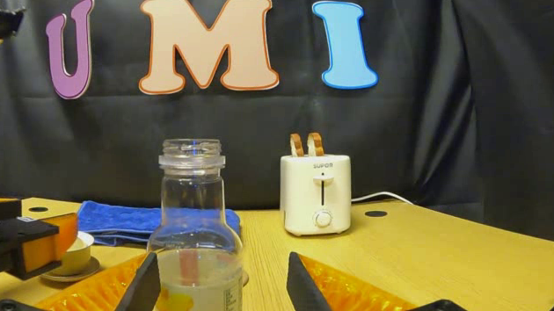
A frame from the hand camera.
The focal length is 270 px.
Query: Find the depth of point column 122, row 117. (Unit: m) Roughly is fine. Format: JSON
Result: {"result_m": 0.62}
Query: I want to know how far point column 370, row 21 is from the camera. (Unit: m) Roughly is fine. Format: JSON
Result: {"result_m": 0.67}
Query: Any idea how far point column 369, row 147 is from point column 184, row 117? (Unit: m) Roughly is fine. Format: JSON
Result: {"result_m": 0.52}
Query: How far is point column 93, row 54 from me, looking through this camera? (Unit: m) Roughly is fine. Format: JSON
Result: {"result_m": 0.56}
